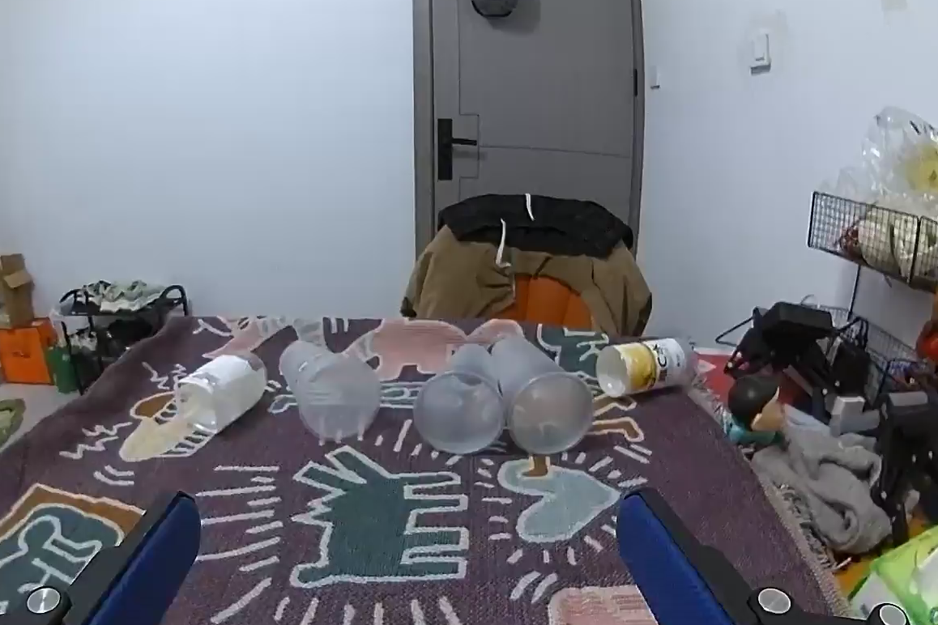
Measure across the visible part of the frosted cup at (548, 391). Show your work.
Real span ≈ 7.8 cm
Endpoints: (504, 402), (584, 383)
Span in the image = √((584 - 504)² + (402 - 383)²) = 82 px
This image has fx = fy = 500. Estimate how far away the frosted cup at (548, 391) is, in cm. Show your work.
Depth = focal length × real span / span in the image = 500 × 7.8 / 82 = 47.6 cm
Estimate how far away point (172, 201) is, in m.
1.918
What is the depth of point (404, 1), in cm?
154.7
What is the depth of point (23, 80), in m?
1.683
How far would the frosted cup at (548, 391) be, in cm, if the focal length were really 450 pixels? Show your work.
Depth = focal length × real span / span in the image = 450 × 7.8 / 82 = 42.8 cm
